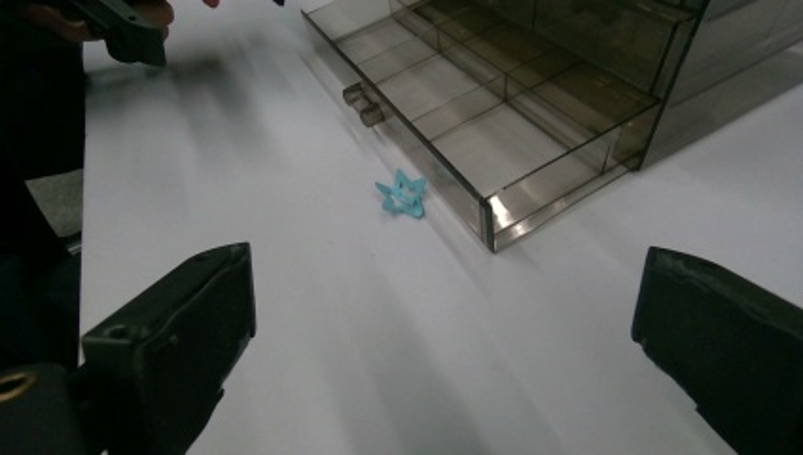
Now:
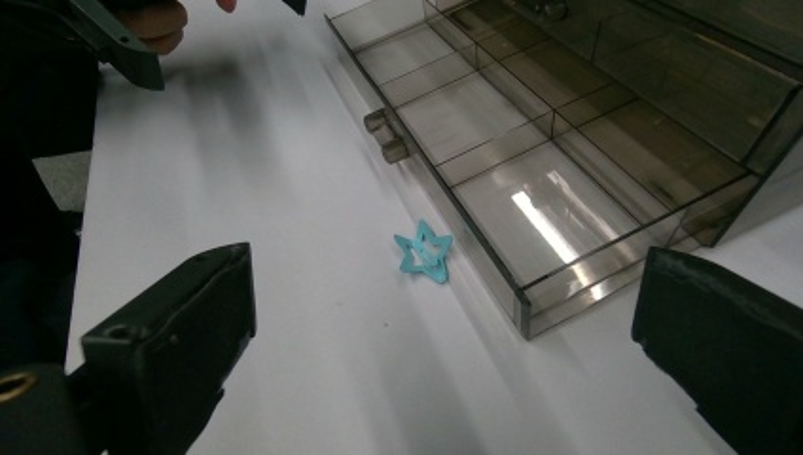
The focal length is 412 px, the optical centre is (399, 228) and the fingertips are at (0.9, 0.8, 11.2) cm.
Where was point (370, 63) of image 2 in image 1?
[346, 51]
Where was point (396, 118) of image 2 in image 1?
[373, 88]
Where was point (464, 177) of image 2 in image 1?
[433, 135]
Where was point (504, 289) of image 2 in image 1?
[470, 205]
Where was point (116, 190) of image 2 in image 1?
[114, 172]
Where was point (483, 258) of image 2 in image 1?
[453, 193]
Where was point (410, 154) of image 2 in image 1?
[385, 118]
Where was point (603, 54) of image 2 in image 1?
[541, 23]
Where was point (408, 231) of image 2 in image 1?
[387, 180]
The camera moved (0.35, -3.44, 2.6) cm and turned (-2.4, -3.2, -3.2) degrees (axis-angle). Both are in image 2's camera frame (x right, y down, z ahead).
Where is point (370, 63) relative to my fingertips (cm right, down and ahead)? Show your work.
In image 1: (346, 51)
Lens distortion: small
Corrected for the turn = (346, 51) rotated by (2.4, 3.2, 3.2) degrees = (379, 29)
Shift in y = 29 - 63 = -34 px
Pixels from centre = 29 - 228 = -199 px
Depth = (focal length * move down - pixels from centre * move ahead) / shift = (412 * (-3.44) - (-199) * 2.6) / (-34) = (-1417.28 - (-517.4)) / (-34) = -899.88 / (-34) = 26.5 cm
Right of the camera = (x - centre x) * depth / focal length = (370 - 399) * 26.5 / 412 = -1.9 cm
Down from the camera = (y - centre y) * depth / focal length = (63 - 228) * 26.5 / 412 = -10.6 cm
From the fingertips = (right, down, depth) - fingertips = (-1.9, -10.6, 26.5) - (0.9, 0.8, 11.2) = (-2.8, -11.4, 15.3) cm
Between the fingers? no
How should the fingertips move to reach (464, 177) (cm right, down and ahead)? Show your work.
In image 1: (433, 135)
Lens distortion: small
Corrected for the turn = (433, 135) rotated by (2.4, 3.2, 3.2) degrees = (462, 119)
Shift in y = 119 - 177 = -58 px
Pixels from centre = 119 - 228 = -109 px
Depth = (focal length * move down - pixels from centre * move ahead) / shift = (412 * (-3.44) - (-109) * 2.6) / (-58) = (-1417.28 - (-283.4)) / (-58) = -1133.88 / (-58) = 19.5 cm
Right of the camera = (x - centre x) * depth / focal length = (464 - 399) * 19.5 / 412 = 3.1 cm
Down from the camera = (y - centre y) * depth / focal length = (177 - 228) * 19.5 / 412 = -2.4 cm
From the fingertips = (right, down, depth) - fingertips = (3.1, -2.4, 19.5) - (0.9, 0.8, 11.2) = (2.2, -3.2, 8.3) cm
Between the fingers? no
